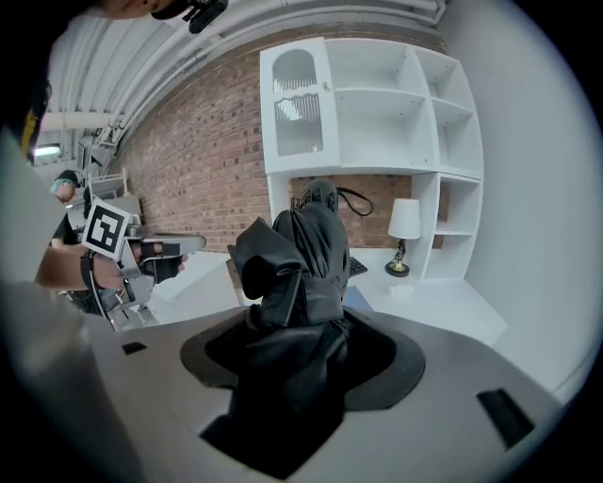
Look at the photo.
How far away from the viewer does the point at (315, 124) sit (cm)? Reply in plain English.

The camera is separated from the point at (315, 124) by 45 cm.

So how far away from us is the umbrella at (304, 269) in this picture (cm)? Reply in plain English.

The range from the camera to the umbrella at (304, 269) is 9 cm.

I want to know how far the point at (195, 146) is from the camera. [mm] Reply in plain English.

The point at (195, 146) has a depth from the camera of 892 mm.

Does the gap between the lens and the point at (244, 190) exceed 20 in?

yes

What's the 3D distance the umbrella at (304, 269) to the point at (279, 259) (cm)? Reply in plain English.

Going straight from the umbrella at (304, 269) to the point at (279, 259) covers 2 cm.

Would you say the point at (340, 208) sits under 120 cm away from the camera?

yes

